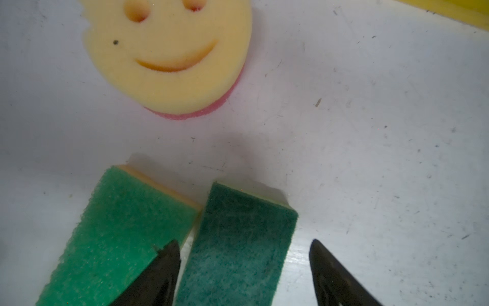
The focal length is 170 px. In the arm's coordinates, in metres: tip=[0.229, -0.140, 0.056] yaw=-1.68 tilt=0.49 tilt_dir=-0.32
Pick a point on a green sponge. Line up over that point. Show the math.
Green sponge: at (242, 242)
Going straight down, the gripper lands at: (236, 224)
Error right in the picture ≈ 0.005 m
Error up in the picture ≈ -0.014 m
Picture right, in the arm's axes = (cos(yaw), sin(yaw)) = (cos(-1.68), sin(-1.68)) = (-0.109, -0.994)
Picture up, in the arm's axes = (-sin(yaw), cos(yaw)) = (0.994, -0.109)
Move = error right × picture right + error up × picture up = 0.005 × (-0.109, -0.994) + (-0.014) × (0.994, -0.109) = (-0.014, -0.003) m
Goal = tip + move = (0.229, -0.140) + (-0.014, -0.003) = (0.215, -0.143) m
Distance to move = √((-0.014)² + (-0.003)²) = 0.014 m
Lined up before moving (within 0.02 m)? 0.014 < 0.02, so yes
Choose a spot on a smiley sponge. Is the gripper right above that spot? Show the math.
Smiley sponge: at (167, 49)
Going straight down, the gripper lands at: (236, 224)
Error right in the picture ≈ -0.043 m
Error up in the picture ≈ 0.108 m
Picture right, in the arm's axes = (cos(yaw), sin(yaw)) = (cos(-1.68), sin(-1.68)) = (-0.109, -0.994)
Picture up, in the arm's axes = (-sin(yaw), cos(yaw)) = (0.994, -0.109)
Move = error right × picture right + error up × picture up = -0.043 × (-0.109, -0.994) + 0.108 × (0.994, -0.109) = (0.112, 0.031) m
Goal = tip + move = (0.229, -0.140) + (0.112, 0.031) = (0.341, -0.109) m
Distance to move = √(0.112² + 0.031²) = 0.116 m
Lined up (within 0.02 m)? 0.116 ≥ 0.02, so no
